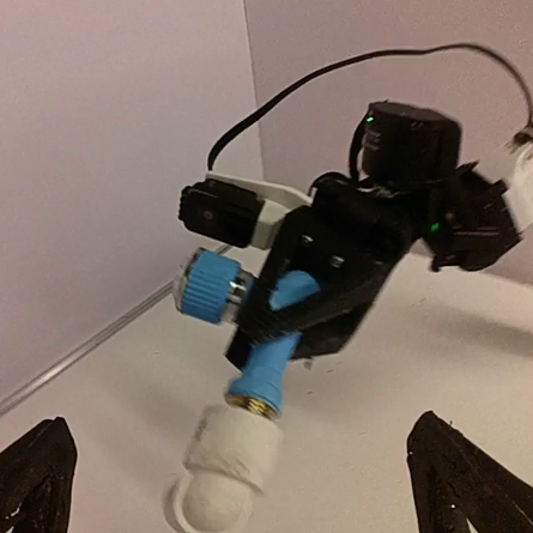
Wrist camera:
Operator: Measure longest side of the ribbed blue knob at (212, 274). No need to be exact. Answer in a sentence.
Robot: The maximum extent of the ribbed blue knob at (212, 274) is roughly 0.03 m.
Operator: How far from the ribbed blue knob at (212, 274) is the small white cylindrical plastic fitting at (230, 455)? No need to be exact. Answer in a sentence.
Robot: Going straight from the small white cylindrical plastic fitting at (230, 455) to the ribbed blue knob at (212, 274) covers 0.09 m.
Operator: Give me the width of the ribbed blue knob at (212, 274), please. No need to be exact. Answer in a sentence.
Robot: A grasp on the ribbed blue knob at (212, 274) requires a jaw opening of about 0.02 m.
